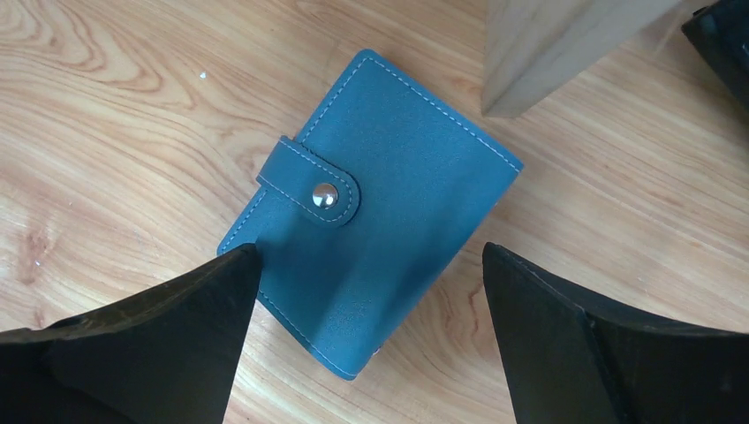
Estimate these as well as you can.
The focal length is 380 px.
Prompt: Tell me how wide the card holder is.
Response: 4.0 inches

